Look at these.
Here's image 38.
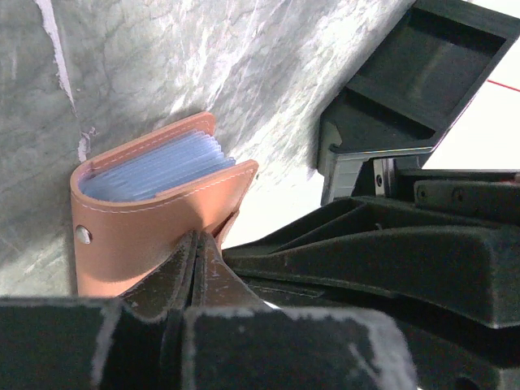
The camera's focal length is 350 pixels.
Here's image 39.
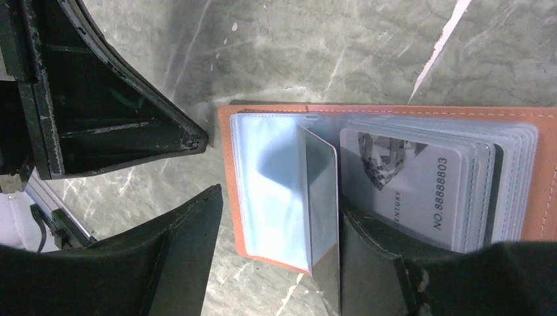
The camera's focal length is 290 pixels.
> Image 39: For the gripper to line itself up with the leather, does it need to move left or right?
right
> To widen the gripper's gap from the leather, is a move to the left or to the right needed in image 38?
right
